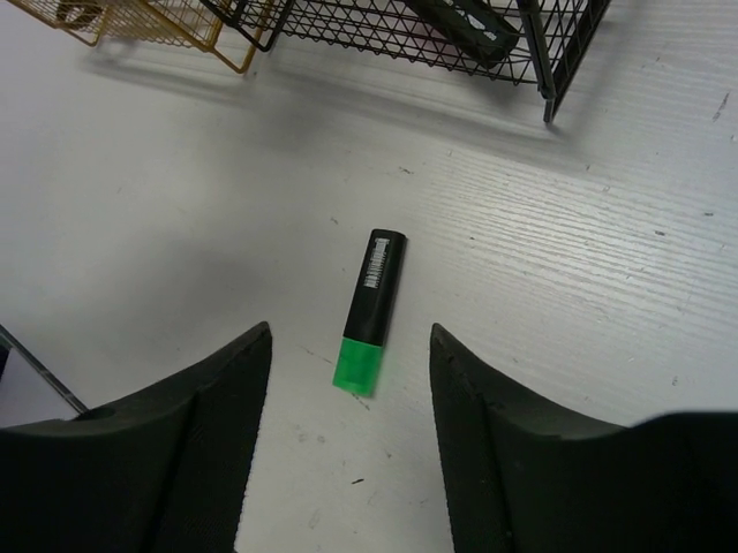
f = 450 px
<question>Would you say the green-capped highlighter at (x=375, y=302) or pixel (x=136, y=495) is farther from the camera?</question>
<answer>green-capped highlighter at (x=375, y=302)</answer>
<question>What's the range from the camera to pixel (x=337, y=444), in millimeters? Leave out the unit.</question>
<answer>298</answer>
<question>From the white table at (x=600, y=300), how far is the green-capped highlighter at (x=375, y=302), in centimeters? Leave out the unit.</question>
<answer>12.7</answer>
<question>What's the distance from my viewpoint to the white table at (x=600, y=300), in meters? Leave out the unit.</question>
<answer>0.236</answer>
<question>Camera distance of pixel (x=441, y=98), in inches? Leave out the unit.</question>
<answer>11.7</answer>
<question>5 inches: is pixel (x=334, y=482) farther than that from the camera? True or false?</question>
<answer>true</answer>
